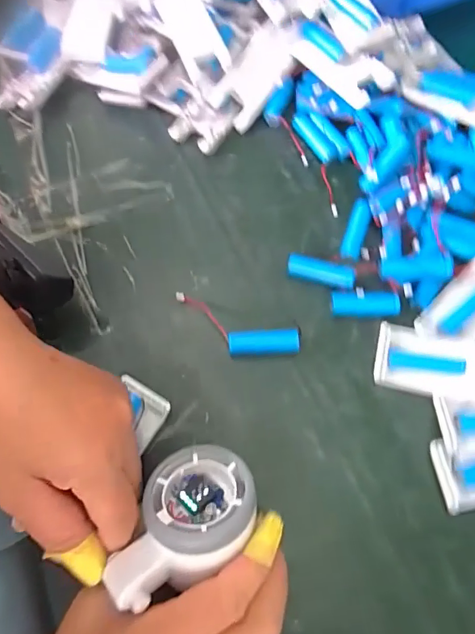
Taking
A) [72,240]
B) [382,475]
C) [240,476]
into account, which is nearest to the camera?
[240,476]

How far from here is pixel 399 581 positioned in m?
0.275

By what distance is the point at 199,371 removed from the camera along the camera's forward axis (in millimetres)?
322

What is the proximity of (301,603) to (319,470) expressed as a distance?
7.6 cm

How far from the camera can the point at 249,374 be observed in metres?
0.319

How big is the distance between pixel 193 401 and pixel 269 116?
25.6 centimetres

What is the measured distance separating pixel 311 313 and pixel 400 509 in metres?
0.142

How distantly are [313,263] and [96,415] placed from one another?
19.4 cm

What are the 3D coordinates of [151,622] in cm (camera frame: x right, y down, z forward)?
(-4.1, 14.5, 21.9)

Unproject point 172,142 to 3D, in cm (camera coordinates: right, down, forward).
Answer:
(-5.7, -15.5, 38.7)

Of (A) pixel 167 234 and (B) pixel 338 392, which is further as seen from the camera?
(A) pixel 167 234

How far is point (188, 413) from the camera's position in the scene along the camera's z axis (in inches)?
12.33

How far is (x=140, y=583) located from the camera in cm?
22.4

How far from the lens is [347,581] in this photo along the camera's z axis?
0.908 feet

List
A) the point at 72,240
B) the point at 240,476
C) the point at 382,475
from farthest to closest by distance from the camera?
the point at 72,240
the point at 382,475
the point at 240,476

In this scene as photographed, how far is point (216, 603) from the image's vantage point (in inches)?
8.72

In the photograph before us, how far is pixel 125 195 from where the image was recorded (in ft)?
1.212

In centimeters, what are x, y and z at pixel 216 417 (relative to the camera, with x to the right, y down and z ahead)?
(-1.4, 6.9, 31.1)

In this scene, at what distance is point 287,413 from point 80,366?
14.0cm

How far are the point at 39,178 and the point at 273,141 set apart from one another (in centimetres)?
20.4

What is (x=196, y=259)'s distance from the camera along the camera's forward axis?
352mm

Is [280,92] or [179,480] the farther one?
[280,92]

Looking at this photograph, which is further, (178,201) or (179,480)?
(178,201)
